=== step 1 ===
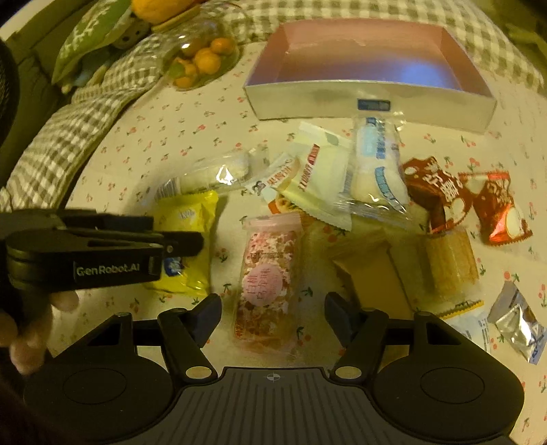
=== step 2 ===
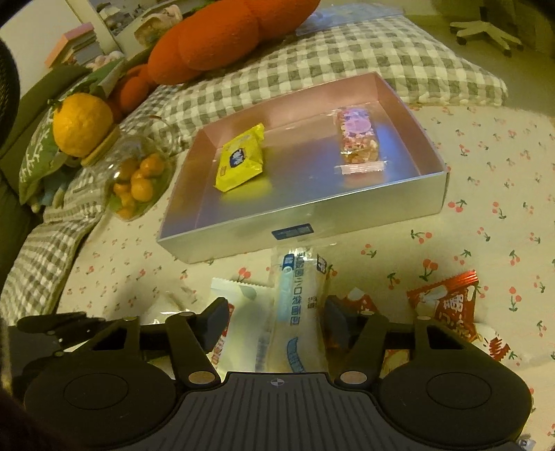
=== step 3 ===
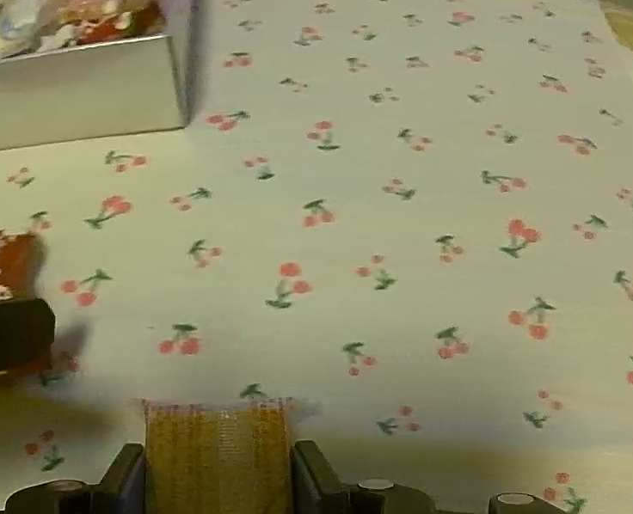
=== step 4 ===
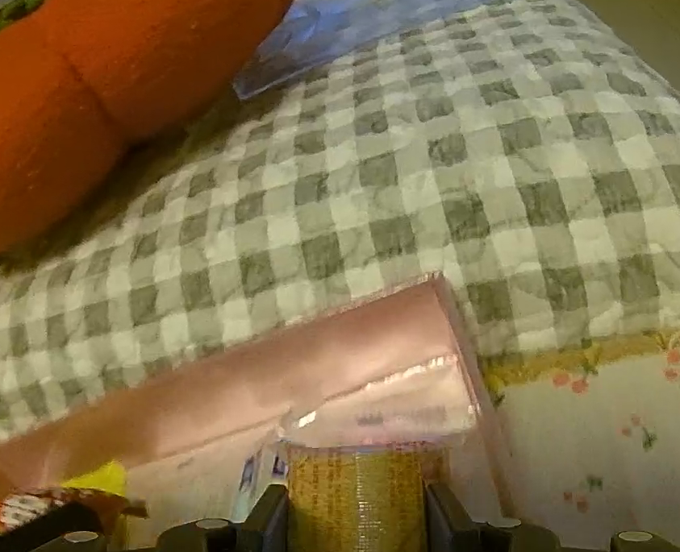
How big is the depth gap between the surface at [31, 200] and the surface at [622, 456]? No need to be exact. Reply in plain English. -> About 10 centimeters further away.
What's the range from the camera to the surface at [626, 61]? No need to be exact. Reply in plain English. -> I'd estimate 28 centimeters.
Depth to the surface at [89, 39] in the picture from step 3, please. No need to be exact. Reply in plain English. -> Approximately 25 centimeters.
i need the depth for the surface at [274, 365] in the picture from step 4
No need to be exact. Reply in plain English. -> Approximately 24 centimeters.
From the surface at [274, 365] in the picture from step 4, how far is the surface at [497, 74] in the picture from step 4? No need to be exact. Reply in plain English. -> The distance is about 17 centimeters.
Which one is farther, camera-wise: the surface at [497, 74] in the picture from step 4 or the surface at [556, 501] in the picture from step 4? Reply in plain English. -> The surface at [497, 74] in the picture from step 4 is more distant.
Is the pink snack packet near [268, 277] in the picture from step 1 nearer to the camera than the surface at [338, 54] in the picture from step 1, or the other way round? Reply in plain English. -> The pink snack packet near [268, 277] in the picture from step 1.
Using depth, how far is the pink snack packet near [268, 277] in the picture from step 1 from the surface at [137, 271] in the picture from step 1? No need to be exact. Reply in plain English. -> I'd say 8 centimeters.
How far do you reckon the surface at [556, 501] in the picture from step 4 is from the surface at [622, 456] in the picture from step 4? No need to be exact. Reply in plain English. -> Close to 3 centimeters.
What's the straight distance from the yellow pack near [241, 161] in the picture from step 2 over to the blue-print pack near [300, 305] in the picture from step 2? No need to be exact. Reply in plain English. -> I get 18 centimeters.
